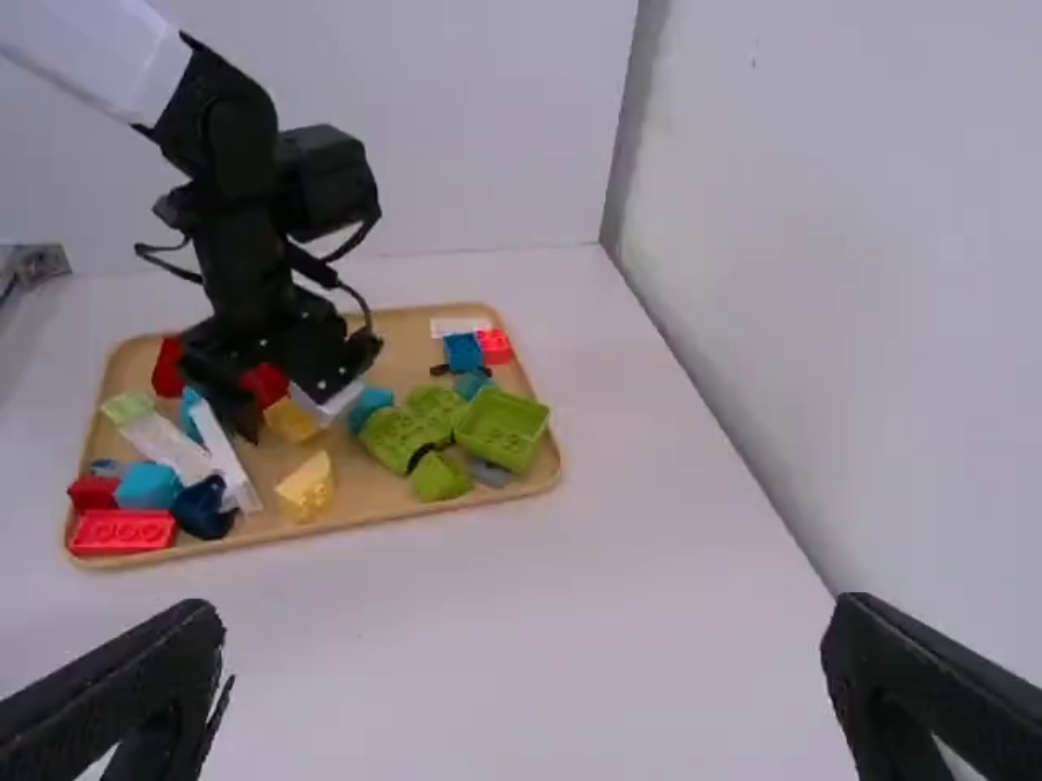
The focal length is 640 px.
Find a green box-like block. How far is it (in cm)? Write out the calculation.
Location: (500, 427)
Endpoints: (464, 411), (538, 442)
Apparent span = sqrt((538 - 464)^2 + (442 - 411)^2) = 80 px
Actual span: about 6.7 cm
Depth = focal length * actual span / apparent span = 640 * 6.7 / 80 = 53.6 cm
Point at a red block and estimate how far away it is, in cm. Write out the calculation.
Location: (106, 532)
Endpoints: (74, 533), (175, 533)
Apparent span = 175 - 74 = 101 px
Actual span: about 6.9 cm
Depth = focal length * actual span / apparent span = 640 * 6.9 / 101 = 43.7 cm
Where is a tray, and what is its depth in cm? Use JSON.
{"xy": [370, 495], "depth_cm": 51.2}
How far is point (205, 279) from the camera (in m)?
0.429
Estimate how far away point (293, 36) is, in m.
0.610
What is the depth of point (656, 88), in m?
0.715
